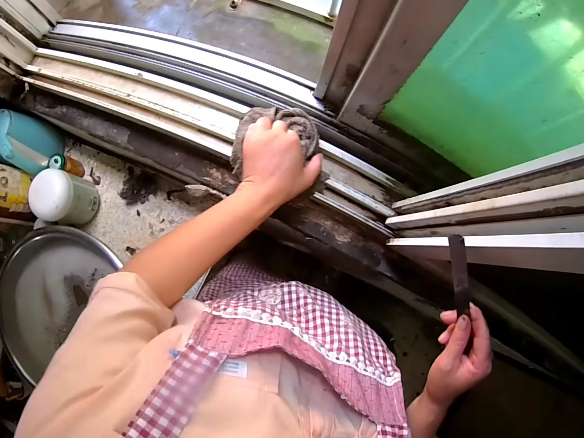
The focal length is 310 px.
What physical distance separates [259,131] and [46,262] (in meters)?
0.548

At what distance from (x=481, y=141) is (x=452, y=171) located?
0.246 ft

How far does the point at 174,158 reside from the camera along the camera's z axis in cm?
46.6

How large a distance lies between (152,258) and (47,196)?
350 millimetres

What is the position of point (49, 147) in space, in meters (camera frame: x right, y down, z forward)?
(-0.536, -0.176, 0.530)

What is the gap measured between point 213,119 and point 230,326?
0.310m

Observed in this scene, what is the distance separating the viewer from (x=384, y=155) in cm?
46.4

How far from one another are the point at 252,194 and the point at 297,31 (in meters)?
0.351

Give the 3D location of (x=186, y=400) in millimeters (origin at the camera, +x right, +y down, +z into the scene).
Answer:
(-65, 121, 172)

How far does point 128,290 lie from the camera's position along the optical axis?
0.894 feet

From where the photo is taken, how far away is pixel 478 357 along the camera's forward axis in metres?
0.245

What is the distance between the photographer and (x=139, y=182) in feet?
2.024

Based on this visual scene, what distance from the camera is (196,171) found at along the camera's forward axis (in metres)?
0.469

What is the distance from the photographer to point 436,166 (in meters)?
0.445

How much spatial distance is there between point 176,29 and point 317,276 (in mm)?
1142

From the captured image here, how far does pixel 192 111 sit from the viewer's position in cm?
43.3

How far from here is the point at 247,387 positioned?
20.2 cm

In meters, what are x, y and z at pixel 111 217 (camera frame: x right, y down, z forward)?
(-0.400, -0.007, 0.611)
